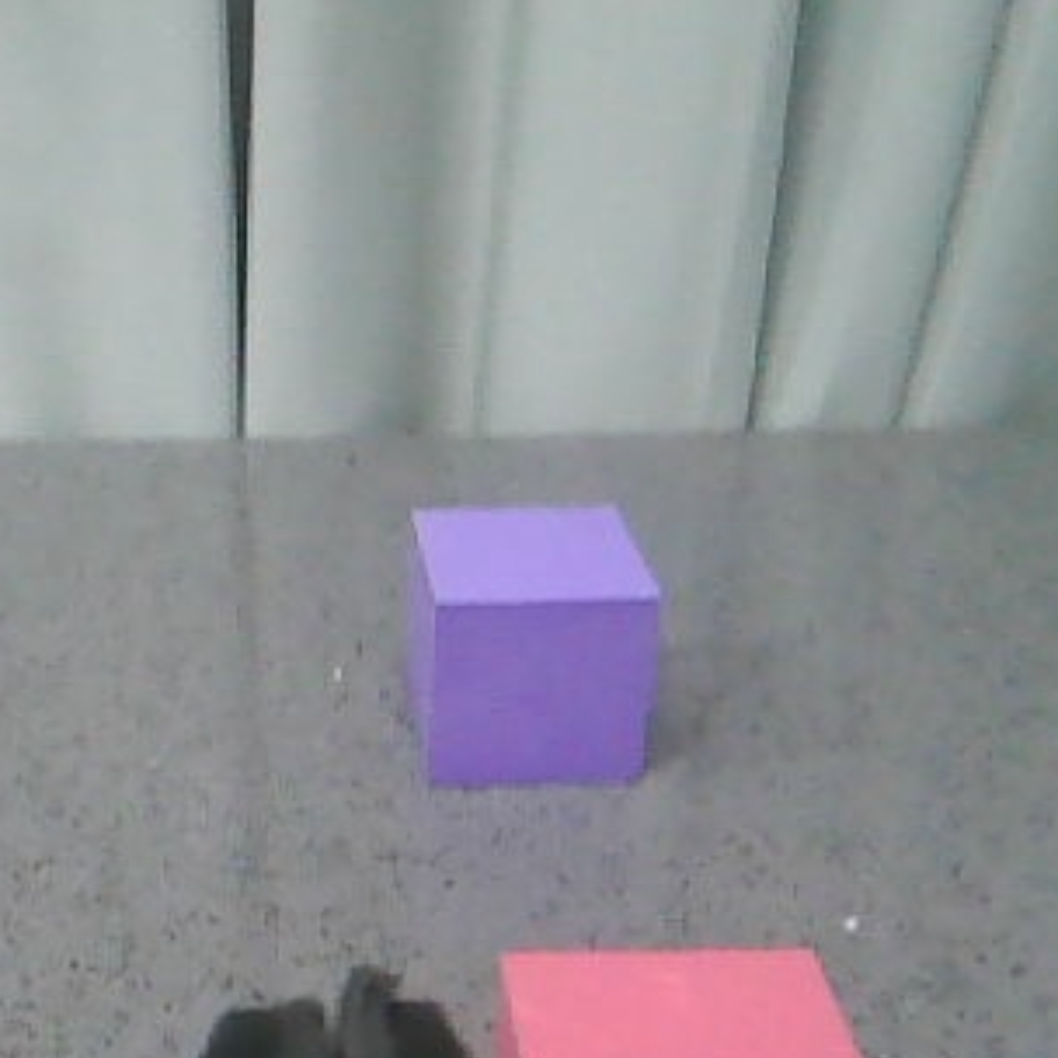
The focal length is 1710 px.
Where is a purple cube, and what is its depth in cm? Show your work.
Location: (537, 607)
Endpoints: (531, 510), (537, 782)
Span in pixels = √((537 - 531)² + (782 - 510)²) = 272 px
Actual span ≈ 7.8 cm
Distance from the camera = focal length · actual span / span in pixels = 1710 · 7.8 / 272 = 49.0 cm
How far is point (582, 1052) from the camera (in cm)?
30.1
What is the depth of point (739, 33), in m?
0.617
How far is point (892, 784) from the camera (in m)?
0.485
